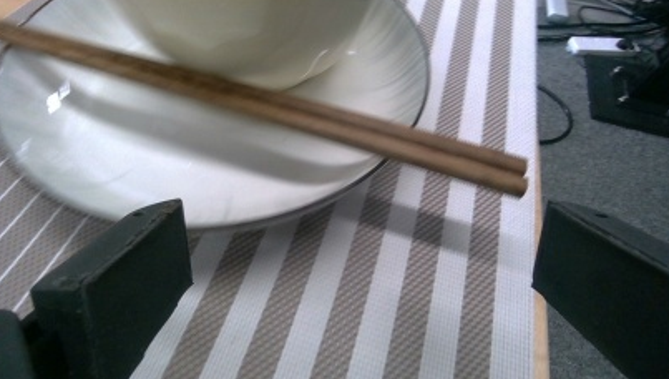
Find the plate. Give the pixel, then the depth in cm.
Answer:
(77, 158), 13.9 cm

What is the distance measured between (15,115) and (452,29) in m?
0.22

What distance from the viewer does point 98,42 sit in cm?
17.8

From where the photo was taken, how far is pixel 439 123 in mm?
179

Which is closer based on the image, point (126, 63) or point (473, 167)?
point (473, 167)

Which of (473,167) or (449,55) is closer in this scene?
(473,167)

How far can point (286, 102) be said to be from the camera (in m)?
0.13

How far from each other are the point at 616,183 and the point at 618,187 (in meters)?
0.01

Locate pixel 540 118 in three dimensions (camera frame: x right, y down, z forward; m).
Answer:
(0.598, -0.205, 1.054)

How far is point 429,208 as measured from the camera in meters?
0.15

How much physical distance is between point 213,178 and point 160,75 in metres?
0.04

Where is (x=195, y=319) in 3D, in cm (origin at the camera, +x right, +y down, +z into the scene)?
(-4.8, 4.5, 12.4)

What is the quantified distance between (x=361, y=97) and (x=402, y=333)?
10.6cm

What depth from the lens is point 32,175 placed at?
0.376 ft

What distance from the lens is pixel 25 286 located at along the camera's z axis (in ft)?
0.41

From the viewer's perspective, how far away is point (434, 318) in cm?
12.8

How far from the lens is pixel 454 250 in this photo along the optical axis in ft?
0.47

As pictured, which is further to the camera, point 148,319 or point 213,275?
point 213,275
